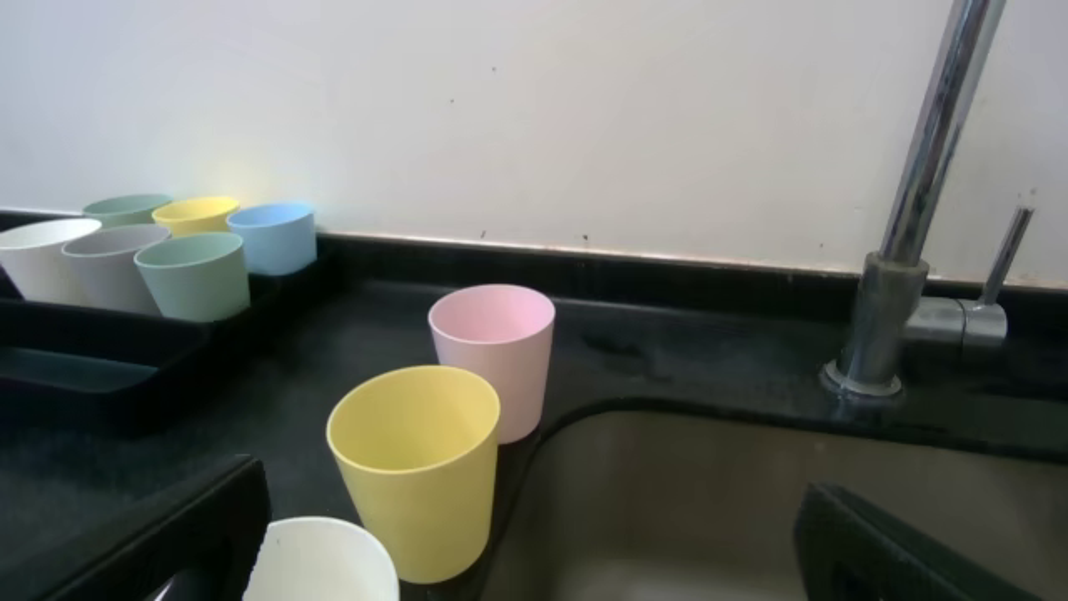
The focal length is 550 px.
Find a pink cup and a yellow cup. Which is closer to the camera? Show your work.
Pink cup: at (491, 319), depth: about 36.0 cm
Yellow cup: at (413, 424), depth: about 28.4 cm
Depths: 28.4 < 36.0
Closer to the camera: yellow cup
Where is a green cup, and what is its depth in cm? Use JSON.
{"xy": [191, 266], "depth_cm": 40.4}
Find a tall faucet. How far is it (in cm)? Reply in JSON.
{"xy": [895, 314], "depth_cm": 35.8}
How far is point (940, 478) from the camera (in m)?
0.356
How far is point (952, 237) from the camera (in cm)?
44.4
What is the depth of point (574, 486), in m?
0.386
